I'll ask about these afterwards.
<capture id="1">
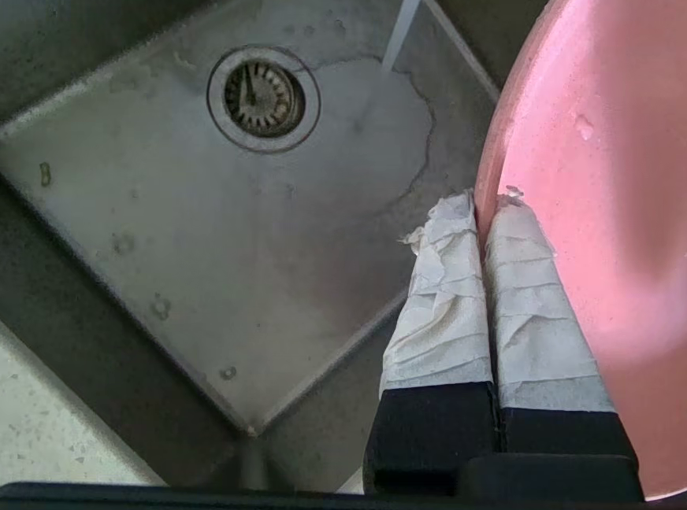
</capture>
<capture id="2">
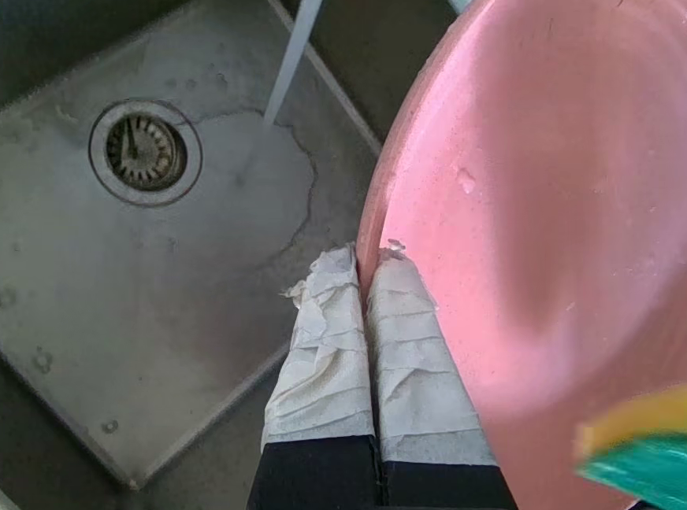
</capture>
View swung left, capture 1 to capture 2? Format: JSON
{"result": "no"}
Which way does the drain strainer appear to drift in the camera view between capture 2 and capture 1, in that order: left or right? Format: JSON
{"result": "right"}
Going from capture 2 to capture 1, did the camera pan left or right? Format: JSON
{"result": "left"}
